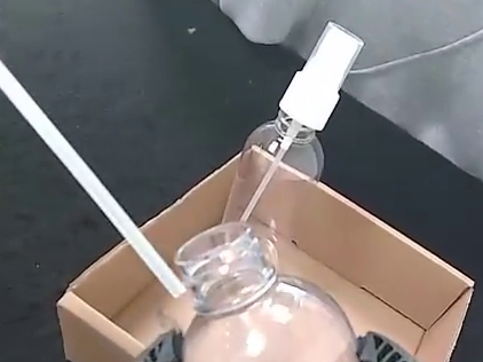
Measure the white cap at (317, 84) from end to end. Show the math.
True size ≈ 4.5 cm
Endpoints: (298, 122), (346, 31)
Size in the image = sqrt((346 - 298)^2 + (122 - 31)^2) = 103 px
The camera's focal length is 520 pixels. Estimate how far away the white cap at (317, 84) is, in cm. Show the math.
Distance from the camera = focal length * true size / size in the image = 520 * 4.5 / 103 = 22.7 cm
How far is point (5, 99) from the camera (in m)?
0.327
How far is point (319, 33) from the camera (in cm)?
43.3
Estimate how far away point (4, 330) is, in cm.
24.3
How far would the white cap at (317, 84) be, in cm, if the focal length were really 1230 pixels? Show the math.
Distance from the camera = focal length * true size / size in the image = 1230 * 4.5 / 103 = 53.7 cm
